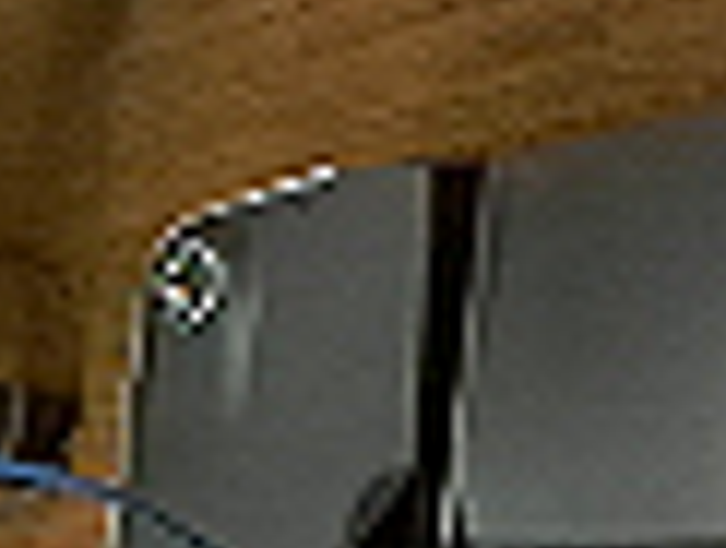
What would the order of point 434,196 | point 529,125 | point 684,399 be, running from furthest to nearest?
point 529,125 → point 434,196 → point 684,399

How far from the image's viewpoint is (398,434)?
1.865 feet

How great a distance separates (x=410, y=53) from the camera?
945 mm

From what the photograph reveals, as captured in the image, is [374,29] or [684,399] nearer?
[684,399]

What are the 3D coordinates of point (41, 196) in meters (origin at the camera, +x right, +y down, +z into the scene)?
(-0.325, -0.076, 1.183)

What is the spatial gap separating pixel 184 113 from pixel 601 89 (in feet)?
1.434

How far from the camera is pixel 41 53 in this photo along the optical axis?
1.218 meters

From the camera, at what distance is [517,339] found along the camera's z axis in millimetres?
586

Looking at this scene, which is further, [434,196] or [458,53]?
[458,53]

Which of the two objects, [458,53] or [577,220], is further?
[458,53]

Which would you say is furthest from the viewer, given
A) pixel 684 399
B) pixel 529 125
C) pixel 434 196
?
pixel 529 125

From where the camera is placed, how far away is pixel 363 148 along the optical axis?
0.956 metres

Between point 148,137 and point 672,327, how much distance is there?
2.307 feet

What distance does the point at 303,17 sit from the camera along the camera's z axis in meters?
1.023

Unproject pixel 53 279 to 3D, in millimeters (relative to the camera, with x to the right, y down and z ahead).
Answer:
(-308, 9, 1155)

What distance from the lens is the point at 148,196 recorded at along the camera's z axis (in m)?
1.096

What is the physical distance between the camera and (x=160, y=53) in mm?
1123

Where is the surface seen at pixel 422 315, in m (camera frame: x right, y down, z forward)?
(0.033, 0.023, 0.587)

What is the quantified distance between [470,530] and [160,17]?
738 mm

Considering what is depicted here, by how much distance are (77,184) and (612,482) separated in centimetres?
78.3

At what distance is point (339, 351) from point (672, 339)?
0.191 meters

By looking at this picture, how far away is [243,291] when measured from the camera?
67.5 cm

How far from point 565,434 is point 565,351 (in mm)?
47
